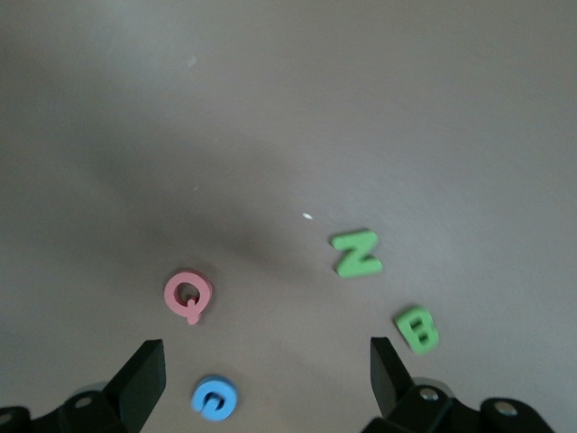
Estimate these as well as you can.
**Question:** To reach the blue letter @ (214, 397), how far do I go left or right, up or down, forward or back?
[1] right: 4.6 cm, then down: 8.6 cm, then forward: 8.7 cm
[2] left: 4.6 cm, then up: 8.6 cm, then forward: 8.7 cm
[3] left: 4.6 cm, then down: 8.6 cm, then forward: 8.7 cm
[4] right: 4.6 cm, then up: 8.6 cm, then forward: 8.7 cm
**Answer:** [3]

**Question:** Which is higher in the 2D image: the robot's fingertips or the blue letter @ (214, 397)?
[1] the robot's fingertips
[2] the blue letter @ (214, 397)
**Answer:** [1]

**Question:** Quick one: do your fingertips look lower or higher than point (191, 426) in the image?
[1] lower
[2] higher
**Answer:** [2]

